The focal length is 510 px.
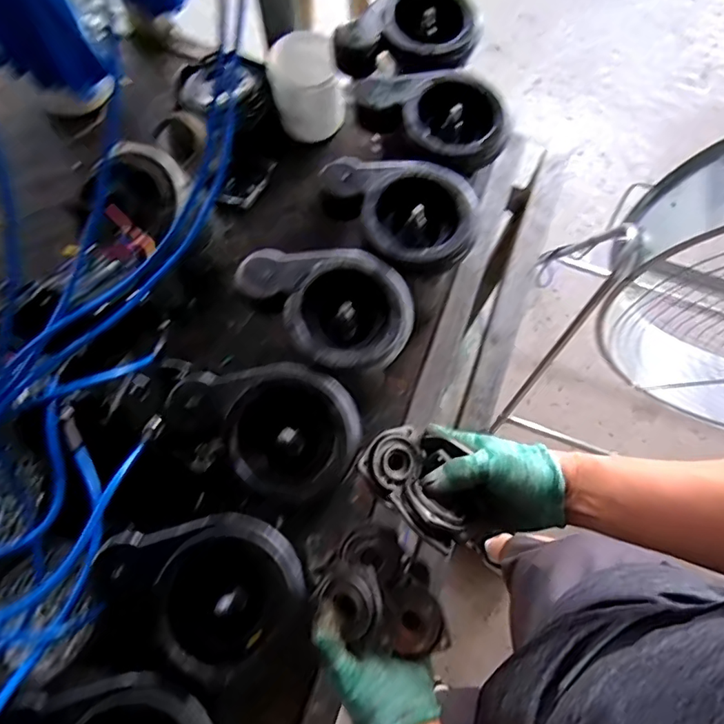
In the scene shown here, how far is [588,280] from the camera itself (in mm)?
1364

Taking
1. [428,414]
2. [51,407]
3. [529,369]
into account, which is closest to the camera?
[51,407]

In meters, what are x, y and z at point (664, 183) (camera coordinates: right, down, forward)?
(0.513, -0.302, 0.860)

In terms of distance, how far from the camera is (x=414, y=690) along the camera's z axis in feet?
1.434

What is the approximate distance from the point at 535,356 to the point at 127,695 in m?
1.257

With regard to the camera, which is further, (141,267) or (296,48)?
(296,48)

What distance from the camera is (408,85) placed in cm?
56.6

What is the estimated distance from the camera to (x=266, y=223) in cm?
71.7

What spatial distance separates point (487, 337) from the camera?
65.1cm

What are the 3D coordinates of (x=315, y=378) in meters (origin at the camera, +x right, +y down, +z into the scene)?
(-0.041, 0.014, 0.447)

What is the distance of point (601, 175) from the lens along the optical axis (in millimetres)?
1666

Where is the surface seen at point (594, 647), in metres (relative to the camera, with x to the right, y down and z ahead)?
(0.193, 0.237, 0.421)

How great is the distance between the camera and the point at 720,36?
5.860 ft

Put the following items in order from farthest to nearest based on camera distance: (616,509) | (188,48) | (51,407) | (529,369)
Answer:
1. (529,369)
2. (188,48)
3. (51,407)
4. (616,509)

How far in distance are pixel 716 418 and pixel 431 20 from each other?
1.032 meters

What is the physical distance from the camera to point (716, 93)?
5.572ft

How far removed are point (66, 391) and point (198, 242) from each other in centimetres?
25.2

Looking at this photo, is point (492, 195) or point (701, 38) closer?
point (492, 195)

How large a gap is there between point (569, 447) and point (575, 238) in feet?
2.358

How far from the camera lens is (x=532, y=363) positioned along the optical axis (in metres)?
1.421

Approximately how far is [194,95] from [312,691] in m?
0.758

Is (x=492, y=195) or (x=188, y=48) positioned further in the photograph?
(x=188, y=48)

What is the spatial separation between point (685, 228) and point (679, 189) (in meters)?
0.070
